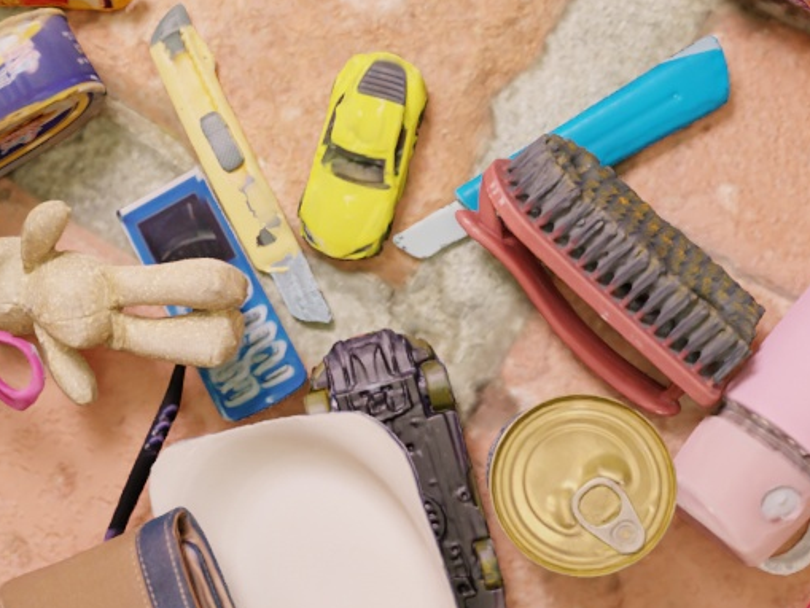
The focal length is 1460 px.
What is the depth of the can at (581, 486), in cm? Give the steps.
Opposite edges: (487, 484), (676, 484)
Real size across the view ~ 8.4 cm
Size in the image = 676 - 487 = 189 px
Distance from the camera = focal length * real size / size in the image = 1460 * 8.4 / 189 = 64.9 cm
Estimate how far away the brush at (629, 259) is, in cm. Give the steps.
Opposite edges: (486, 169), (729, 384)
Real size across the view ~ 15.1 cm
Size in the image = sqrt((729 - 486)**2 + (384 - 169)**2) = 324 px
Distance from the camera = focal length * real size / size in the image = 1460 * 15.1 / 324 = 68.0 cm
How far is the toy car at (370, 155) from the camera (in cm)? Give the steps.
Opposite edges: (391, 53), (334, 259)
Real size across the view ~ 10.6 cm
Size in the image = sqrt((391 - 334)**2 + (259 - 53)**2) = 214 px
Distance from the camera = focal length * real size / size in the image = 1460 * 10.6 / 214 = 72.3 cm
